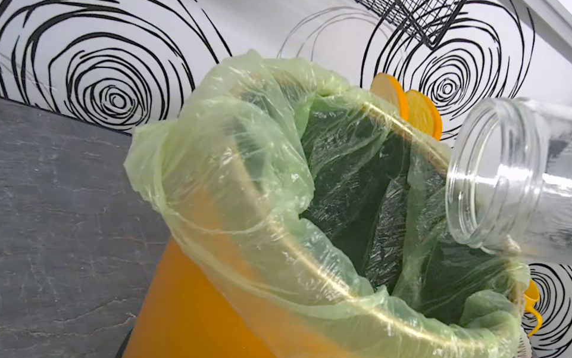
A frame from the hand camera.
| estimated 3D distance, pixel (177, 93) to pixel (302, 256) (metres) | 0.506 |
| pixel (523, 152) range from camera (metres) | 0.178 |
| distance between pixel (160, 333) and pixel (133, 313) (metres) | 0.165 |
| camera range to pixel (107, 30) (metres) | 0.574 |
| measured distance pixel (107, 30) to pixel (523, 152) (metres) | 0.532 |
